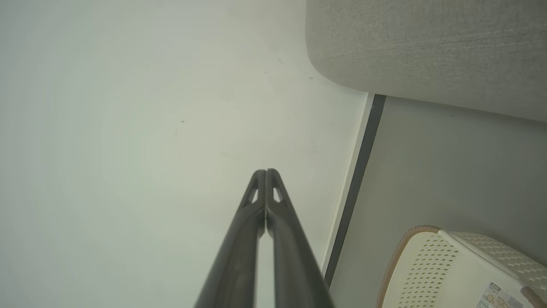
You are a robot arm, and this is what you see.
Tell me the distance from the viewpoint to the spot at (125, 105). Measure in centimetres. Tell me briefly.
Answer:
Roughly 49.7 cm from the viewpoint.
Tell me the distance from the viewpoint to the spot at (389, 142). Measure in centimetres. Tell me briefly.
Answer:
Roughly 59.8 cm from the viewpoint.
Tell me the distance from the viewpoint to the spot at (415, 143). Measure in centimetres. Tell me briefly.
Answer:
Roughly 51.2 cm from the viewpoint.
